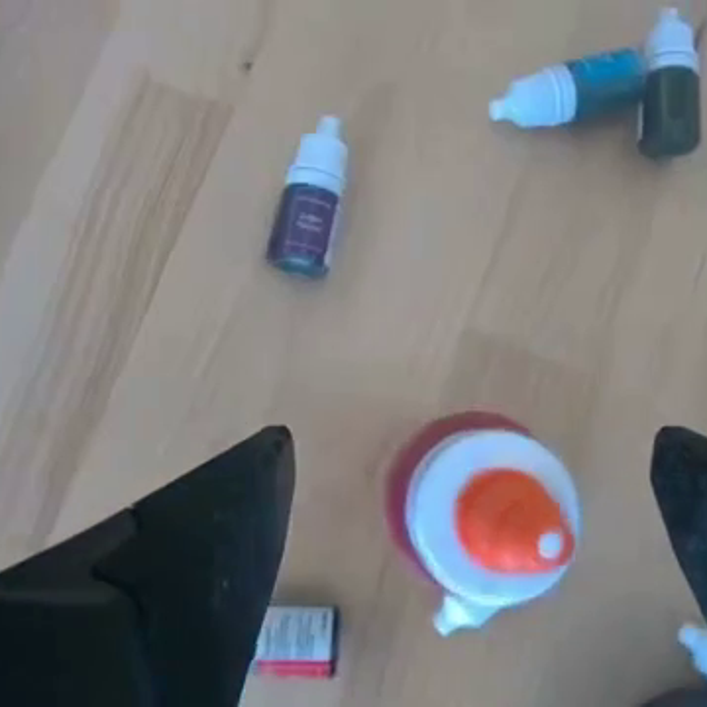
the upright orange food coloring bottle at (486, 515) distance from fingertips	1.7 centimetres
